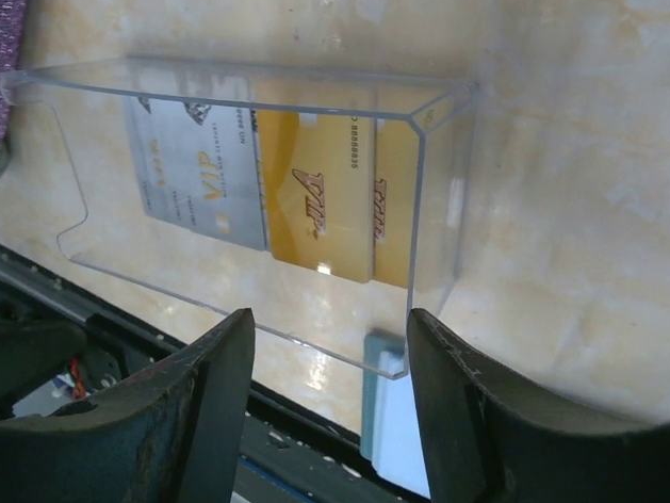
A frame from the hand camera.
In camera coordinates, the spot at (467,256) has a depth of 0.200 m.
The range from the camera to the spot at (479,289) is 0.204 m.
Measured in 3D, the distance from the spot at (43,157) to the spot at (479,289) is 0.312 m.
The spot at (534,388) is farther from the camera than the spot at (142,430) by 0.021 m.
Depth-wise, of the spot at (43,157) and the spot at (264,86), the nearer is the spot at (264,86).
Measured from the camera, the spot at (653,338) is 0.176 m away.
